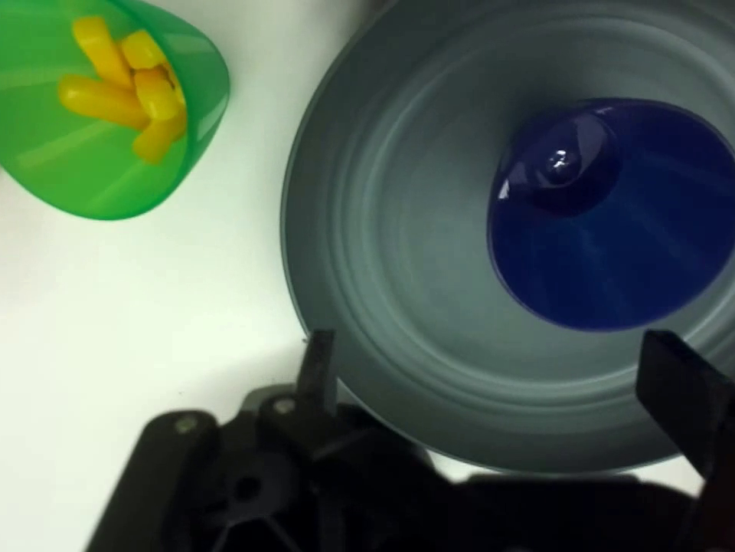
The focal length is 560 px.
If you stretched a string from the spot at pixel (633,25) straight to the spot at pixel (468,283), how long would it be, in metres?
About 0.133 metres, straight-line.
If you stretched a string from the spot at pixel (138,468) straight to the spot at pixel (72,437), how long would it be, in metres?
About 0.324 metres, straight-line.
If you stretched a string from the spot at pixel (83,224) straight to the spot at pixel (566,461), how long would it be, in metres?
About 0.284 metres, straight-line.
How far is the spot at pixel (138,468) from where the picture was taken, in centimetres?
Roughly 9.7 centimetres from the viewpoint.
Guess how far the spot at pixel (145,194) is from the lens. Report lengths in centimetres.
Looks like 21.6 centimetres.
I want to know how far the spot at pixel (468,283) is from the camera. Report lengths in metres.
It's 0.286 metres away.
